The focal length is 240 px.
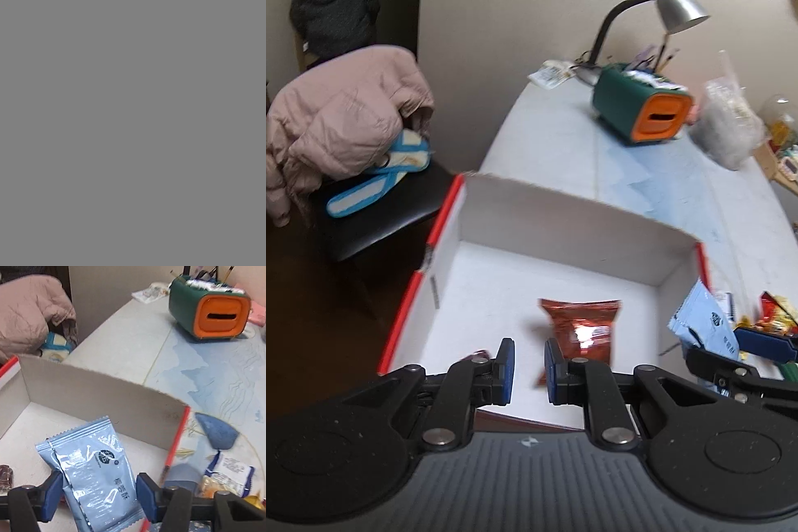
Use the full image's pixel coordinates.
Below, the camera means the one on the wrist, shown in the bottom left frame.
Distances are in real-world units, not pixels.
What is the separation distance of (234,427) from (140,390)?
0.22 meters

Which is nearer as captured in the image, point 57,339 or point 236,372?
point 236,372

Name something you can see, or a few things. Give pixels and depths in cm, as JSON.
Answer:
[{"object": "small dark wrapped sweet", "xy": [0, 477], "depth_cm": 28.2}, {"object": "light blue foil packet", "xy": [96, 478], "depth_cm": 13.9}]

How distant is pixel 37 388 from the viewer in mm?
385

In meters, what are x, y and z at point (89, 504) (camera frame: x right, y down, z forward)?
(-0.025, 0.064, 0.131)

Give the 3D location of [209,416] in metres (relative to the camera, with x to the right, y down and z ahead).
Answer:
(0.144, 0.030, 0.426)

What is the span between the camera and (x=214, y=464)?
335 mm

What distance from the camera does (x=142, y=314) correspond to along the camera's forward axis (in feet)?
2.31

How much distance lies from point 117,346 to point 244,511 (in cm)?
52.5

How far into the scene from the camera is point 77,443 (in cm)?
14.8

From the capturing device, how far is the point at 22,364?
358 millimetres

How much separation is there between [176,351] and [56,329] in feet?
2.53

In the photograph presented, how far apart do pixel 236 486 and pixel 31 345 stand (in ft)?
2.77

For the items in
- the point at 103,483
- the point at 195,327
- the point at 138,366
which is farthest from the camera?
the point at 195,327

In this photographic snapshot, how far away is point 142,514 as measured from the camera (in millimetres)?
140

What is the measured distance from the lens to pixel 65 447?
0.475 ft

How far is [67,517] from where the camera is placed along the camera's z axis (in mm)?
278

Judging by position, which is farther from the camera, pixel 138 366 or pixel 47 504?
pixel 138 366
